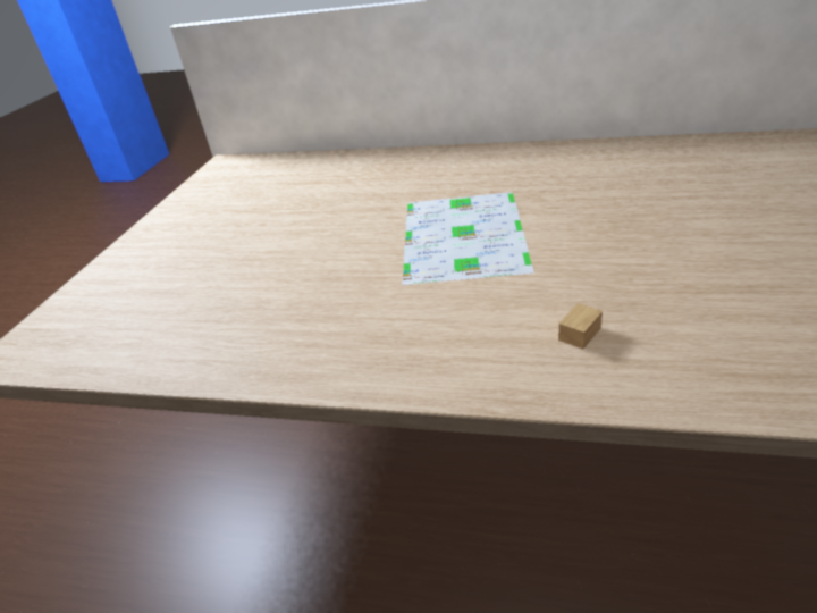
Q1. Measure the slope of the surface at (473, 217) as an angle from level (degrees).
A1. 0 deg

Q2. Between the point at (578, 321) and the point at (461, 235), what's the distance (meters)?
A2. 0.345 meters

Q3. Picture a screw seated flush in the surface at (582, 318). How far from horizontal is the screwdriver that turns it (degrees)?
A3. 90 deg

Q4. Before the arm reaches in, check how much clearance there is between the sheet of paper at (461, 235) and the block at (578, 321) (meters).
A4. 0.135 meters

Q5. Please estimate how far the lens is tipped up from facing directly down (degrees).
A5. 55 deg

